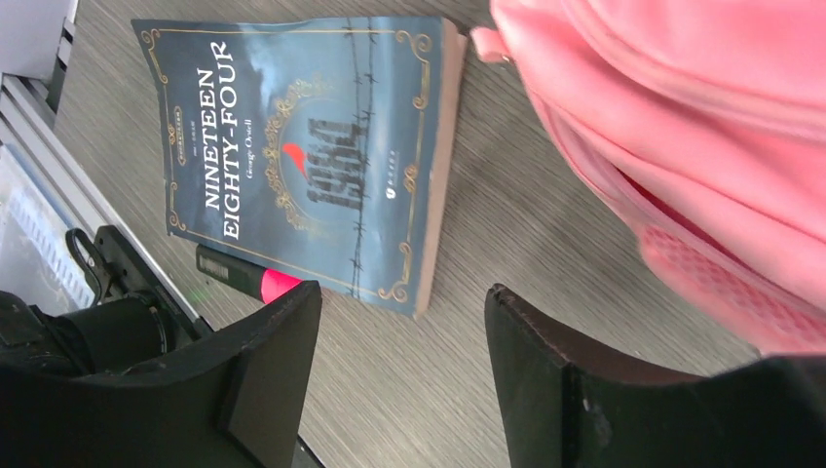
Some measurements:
How much left-right adjustment before the fingers are lined up with the bag @ column 675, row 85? -> 7.0 centimeters to the right
How much left-right adjustment before the fingers are lined up with the book @ column 308, row 106? -> 5.1 centimeters to the left
How far does the arm still need to advance before the fingertips are even with the bag @ column 675, row 85? -> approximately 1.5 centimeters
